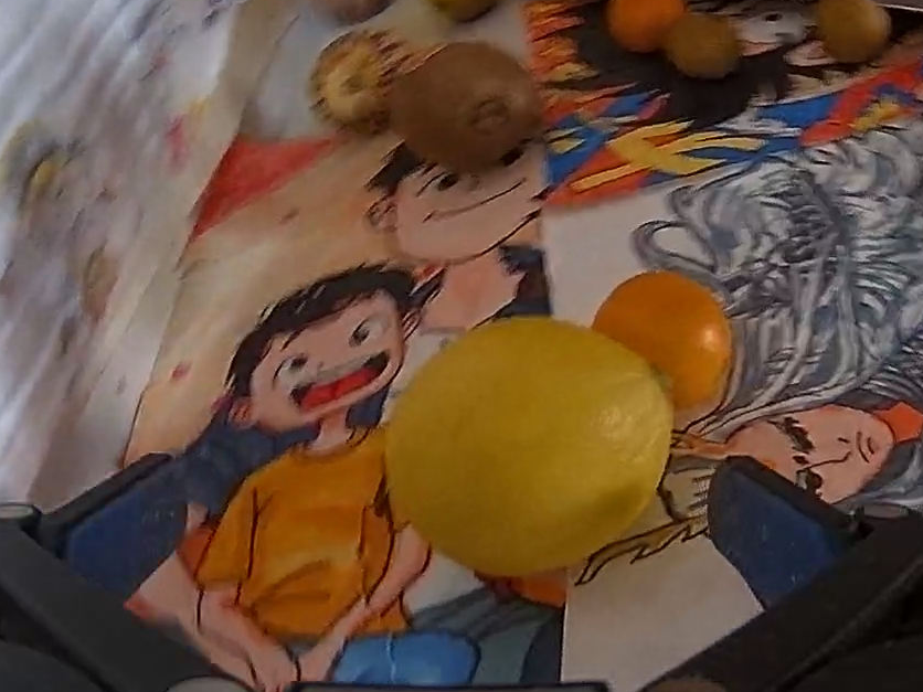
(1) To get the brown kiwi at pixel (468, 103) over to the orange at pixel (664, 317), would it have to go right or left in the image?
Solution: right
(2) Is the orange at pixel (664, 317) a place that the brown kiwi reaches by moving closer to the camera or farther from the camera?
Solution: closer
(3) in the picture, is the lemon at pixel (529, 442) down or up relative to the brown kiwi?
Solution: down
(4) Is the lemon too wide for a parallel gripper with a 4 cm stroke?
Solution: yep
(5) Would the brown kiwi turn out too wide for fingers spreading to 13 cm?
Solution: nope
